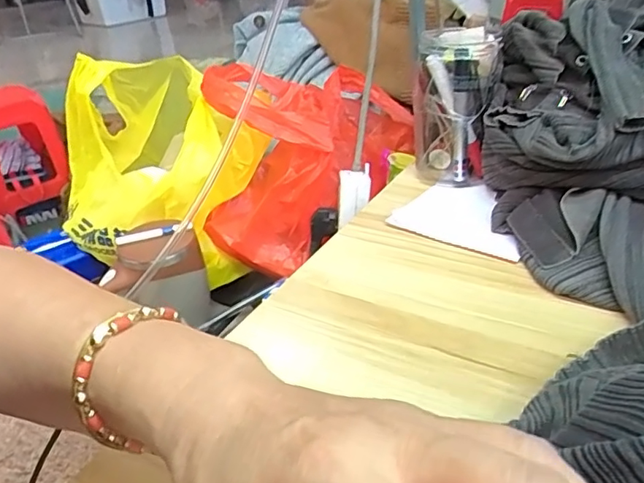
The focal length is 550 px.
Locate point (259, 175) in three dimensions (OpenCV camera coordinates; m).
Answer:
(-0.089, -0.094, 0.782)

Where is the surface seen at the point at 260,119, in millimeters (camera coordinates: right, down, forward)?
(-69, -137, 620)

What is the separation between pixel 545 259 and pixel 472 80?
0.198 metres

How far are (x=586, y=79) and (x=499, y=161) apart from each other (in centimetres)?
10.1

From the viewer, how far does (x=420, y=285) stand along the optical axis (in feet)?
1.458

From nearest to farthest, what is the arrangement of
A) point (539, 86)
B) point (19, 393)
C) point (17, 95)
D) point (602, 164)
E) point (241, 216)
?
1. point (19, 393)
2. point (602, 164)
3. point (539, 86)
4. point (241, 216)
5. point (17, 95)

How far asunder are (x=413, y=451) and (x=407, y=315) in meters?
0.275

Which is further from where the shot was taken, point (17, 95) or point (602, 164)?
point (17, 95)

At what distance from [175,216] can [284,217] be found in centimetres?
12.8

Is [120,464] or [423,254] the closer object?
[120,464]

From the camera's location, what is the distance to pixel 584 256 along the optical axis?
42.8 centimetres

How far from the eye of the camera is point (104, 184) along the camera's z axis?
2.544ft

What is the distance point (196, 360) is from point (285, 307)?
21.9 cm

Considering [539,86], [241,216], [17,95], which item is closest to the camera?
[539,86]

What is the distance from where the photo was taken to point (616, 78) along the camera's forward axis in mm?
444

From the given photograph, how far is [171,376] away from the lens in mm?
206

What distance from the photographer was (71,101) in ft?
2.298

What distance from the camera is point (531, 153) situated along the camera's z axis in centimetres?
47.5

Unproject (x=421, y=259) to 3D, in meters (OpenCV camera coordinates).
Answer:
(0.087, 0.016, 0.481)

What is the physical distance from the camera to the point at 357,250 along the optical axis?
50.2 centimetres

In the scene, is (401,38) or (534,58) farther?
(401,38)

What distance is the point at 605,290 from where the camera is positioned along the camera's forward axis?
0.407m

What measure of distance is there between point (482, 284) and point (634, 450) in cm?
22.5
